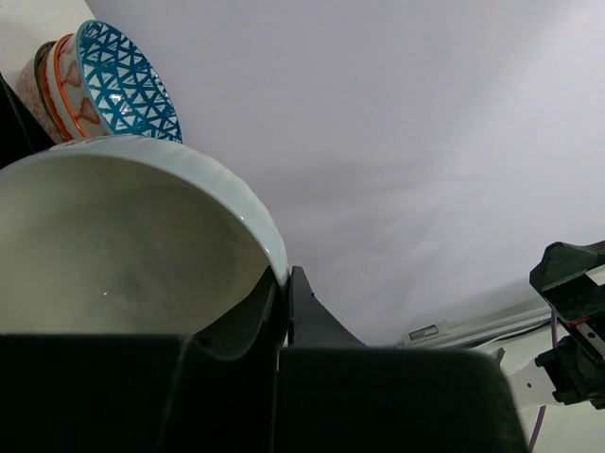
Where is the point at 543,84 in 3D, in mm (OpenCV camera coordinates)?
(362, -217, 547)

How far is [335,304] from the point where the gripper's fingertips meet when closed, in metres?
0.64

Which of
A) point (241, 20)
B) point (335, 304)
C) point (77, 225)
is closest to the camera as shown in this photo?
point (77, 225)

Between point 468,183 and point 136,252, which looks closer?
point 136,252

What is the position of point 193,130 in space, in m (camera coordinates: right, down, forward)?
(-0.162, -0.148, 0.556)

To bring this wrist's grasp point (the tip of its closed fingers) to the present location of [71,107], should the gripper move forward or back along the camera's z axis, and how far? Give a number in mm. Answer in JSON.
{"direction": "forward", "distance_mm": 82}

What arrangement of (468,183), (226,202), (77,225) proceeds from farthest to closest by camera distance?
(468,183), (77,225), (226,202)

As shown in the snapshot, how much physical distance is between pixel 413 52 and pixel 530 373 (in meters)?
0.48

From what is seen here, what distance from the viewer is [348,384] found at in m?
0.03

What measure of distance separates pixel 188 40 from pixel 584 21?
0.55m

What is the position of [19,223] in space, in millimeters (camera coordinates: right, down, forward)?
(-99, -2, 128)

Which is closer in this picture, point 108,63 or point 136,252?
point 136,252

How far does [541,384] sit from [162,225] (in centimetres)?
56.7

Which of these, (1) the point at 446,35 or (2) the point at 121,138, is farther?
(1) the point at 446,35

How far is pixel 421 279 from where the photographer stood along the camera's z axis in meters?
0.74

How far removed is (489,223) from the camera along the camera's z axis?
67.6 centimetres

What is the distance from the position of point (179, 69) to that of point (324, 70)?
20.4 cm

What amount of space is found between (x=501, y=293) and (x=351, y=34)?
0.60 meters

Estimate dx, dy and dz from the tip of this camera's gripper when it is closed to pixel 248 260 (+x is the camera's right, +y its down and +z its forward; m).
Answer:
(-0.016, -0.004, 0.005)

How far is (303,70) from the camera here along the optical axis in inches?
20.57

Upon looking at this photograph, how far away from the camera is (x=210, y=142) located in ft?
1.86

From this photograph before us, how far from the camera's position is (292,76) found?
526mm

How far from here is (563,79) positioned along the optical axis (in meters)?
0.55

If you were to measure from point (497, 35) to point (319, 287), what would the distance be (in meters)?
0.51

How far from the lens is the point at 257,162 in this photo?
0.59 m

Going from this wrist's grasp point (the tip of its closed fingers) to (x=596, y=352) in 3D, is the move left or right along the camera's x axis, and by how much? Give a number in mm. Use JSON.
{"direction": "right", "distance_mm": 290}

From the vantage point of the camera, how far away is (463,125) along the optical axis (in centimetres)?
57.5
